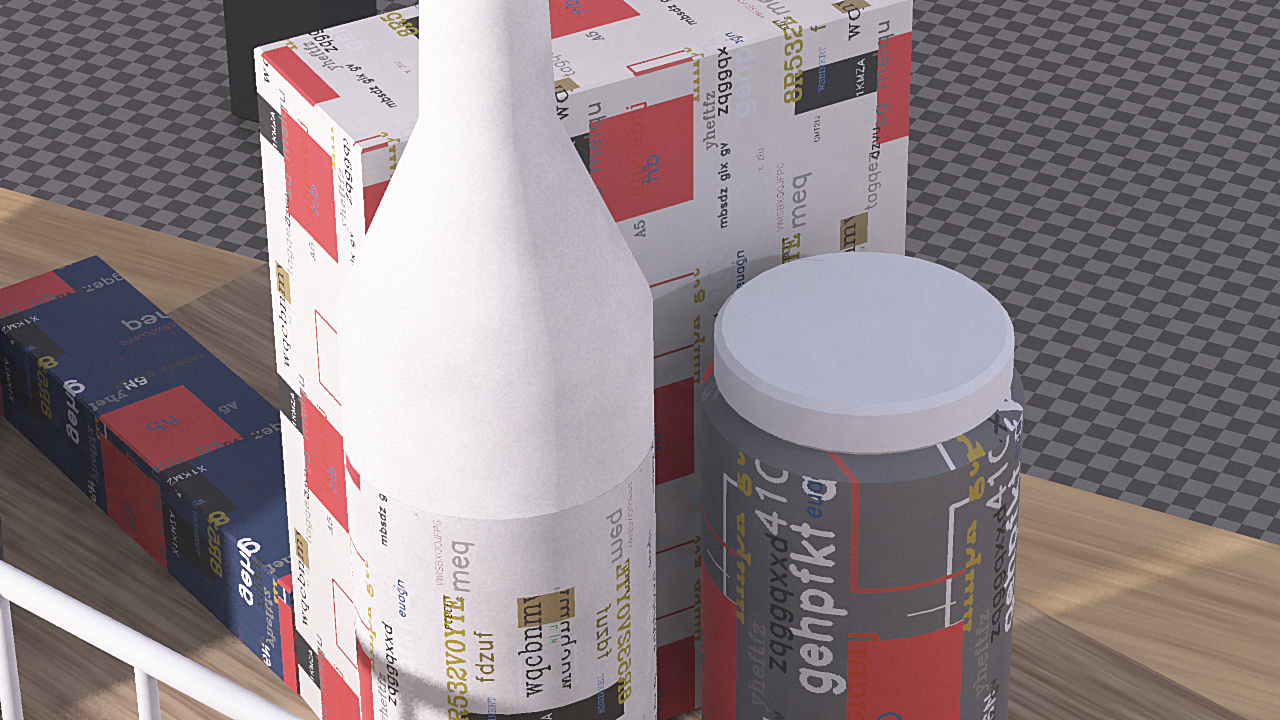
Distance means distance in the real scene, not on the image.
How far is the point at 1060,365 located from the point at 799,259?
1.56m

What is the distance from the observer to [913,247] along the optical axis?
2.68 metres

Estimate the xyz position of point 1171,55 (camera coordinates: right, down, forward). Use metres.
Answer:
(0.400, -0.229, 2.914)

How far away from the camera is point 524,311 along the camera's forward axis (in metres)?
0.89

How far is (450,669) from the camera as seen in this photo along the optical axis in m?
0.94

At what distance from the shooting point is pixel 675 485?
1050 millimetres

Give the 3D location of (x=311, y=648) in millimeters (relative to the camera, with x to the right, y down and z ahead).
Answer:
(-92, 81, 1082)

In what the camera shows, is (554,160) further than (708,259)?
No

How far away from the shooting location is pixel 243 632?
44.10 inches

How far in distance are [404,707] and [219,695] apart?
0.07 meters

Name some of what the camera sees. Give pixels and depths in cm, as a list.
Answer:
- box (157,443): 114.6 cm

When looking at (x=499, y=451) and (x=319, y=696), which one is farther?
(x=319, y=696)

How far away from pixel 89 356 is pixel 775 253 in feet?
0.85

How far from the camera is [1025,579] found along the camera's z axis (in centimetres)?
114.8

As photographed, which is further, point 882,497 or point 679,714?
point 679,714

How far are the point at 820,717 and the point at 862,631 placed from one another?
0.03 m

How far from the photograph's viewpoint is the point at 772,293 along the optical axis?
39.31 inches

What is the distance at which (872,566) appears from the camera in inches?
38.38
